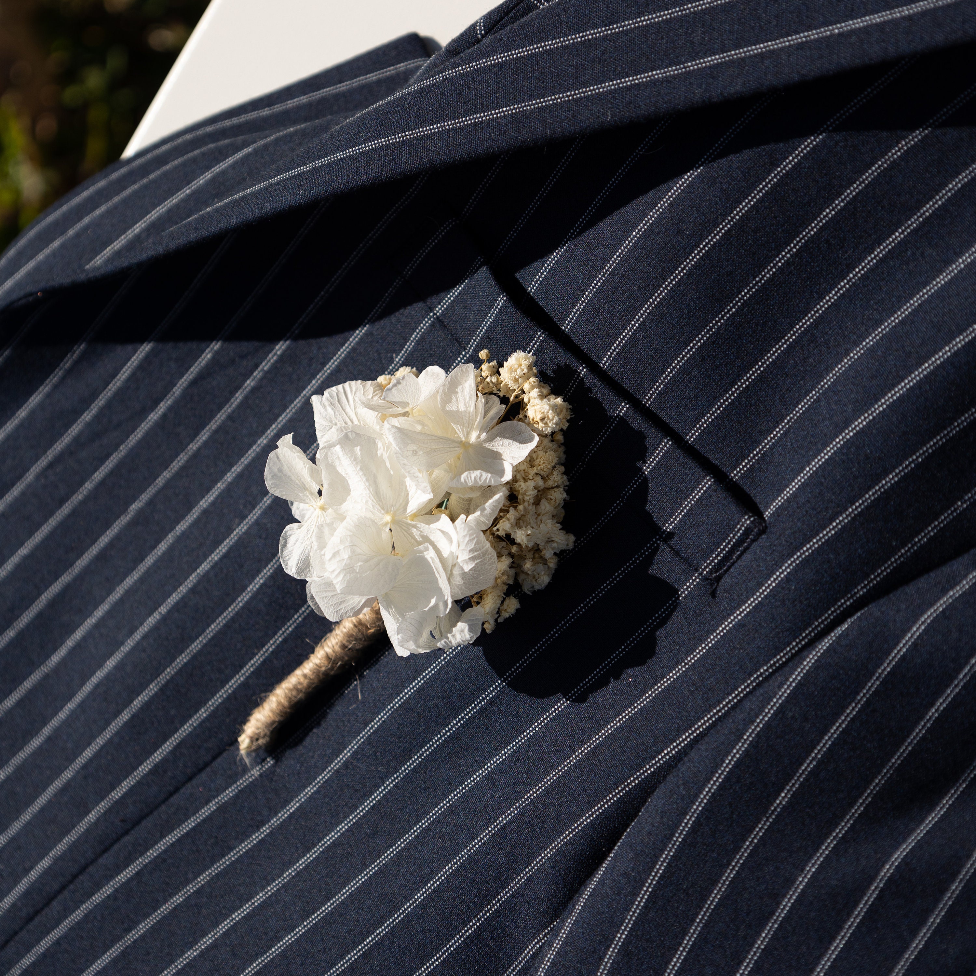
breadth of the boutonniere at (417, 513) - 0.056m.
larger of pair the jute twine at (311, 675) and the flower petal at (369, 476) - The jute twine.
the boutonniere at (417, 513) depth - 0.211m.
